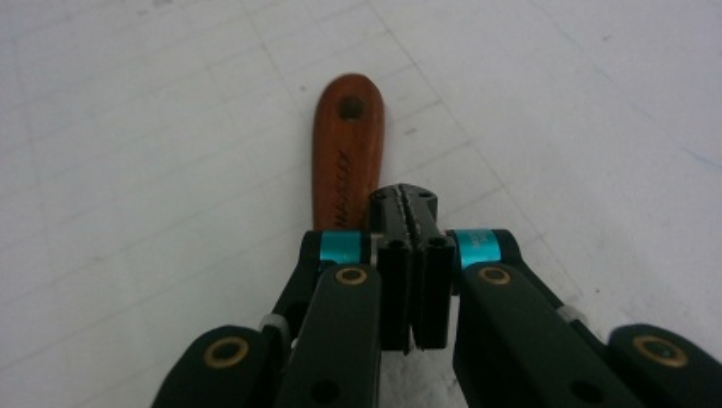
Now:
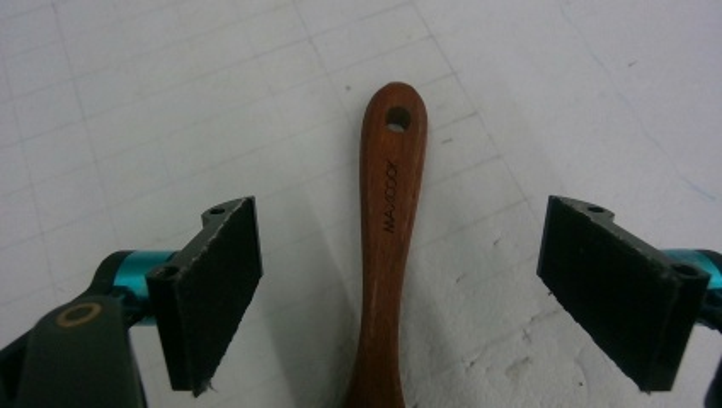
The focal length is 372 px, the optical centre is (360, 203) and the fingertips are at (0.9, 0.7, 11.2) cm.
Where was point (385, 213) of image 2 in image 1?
[337, 206]
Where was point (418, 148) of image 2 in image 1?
[372, 136]
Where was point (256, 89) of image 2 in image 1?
[207, 97]
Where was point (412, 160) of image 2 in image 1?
[367, 148]
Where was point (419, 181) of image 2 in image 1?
[377, 171]
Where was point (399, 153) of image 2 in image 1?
[351, 142]
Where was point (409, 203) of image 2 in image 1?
[364, 194]
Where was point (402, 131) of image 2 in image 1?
[354, 120]
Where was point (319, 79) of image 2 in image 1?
[273, 82]
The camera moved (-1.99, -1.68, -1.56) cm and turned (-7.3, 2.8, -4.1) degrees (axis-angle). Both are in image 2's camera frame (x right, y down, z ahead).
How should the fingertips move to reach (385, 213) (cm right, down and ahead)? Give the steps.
Same point in image 1: (337, 206)
Lens distortion: small
With the camera's turn undone = (337, 206) rotated by (7.3, -2.8, 4.1) degrees = (320, 156)
Disparity in x = 320 - 385 = -65 px
Pixels from centre = 320 - 360 = -40 px
Depth = (focal length · move right - pixels from centre · move ahead) / disparity = (372 · (-1.99) - (-40) · (-1.56)) / (-65) = (-740.28 - 62.4) / (-65) = -802.68 / (-65) = 12.3 cm
Right of the camera = (x - centre x) · depth / focal length = (385 - 360) · 12.3 / 372 = 0.8 cm
Down from the camera = (y - centre y) · depth / focal length = (213 - 203) · 12.3 / 372 = 0.3 cm
From the fingertips = (right, down, depth) - fingertips = (0.8, 0.3, 12.3) - (0.9, 0.7, 11.2) = (-0.1, -0.4, 1.1) cm
Would closing now pinch that exact spot? maybe
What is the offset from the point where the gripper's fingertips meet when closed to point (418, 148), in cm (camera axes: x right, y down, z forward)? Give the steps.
Same point in image 1: (372, 136)
Lens distortion: small
With the camera's turn undone = (372, 136) rotated by (7.3, -2.8, 4.1) degrees = (361, 86)
Disparity in y = 86 - 148 = -62 px
Pixels from centre = 86 - 203 = -117 px
Depth = (focal length · move down - pixels from centre · move ahead) / disparity = (372 · (-1.68) - (-117) · (-1.56)) / (-62) = (-624.96 - 182.52) / (-62) = -807.48 / (-62) = 13.0 cm
Right of the camera = (x - centre x) · depth / focal length = (418 - 360) · 13.0 / 372 = 2.0 cm
Down from the camera = (y - centre y) · depth / focal length = (148 - 203) · 13.0 / 372 = -1.9 cm
From the fingertips = (right, down, depth) - fingertips = (2.0, -1.9, 13.0) - (0.9, 0.7, 11.2) = (1.1, -2.6, 1.8) cm
Would closing now pinch that exact spot? no
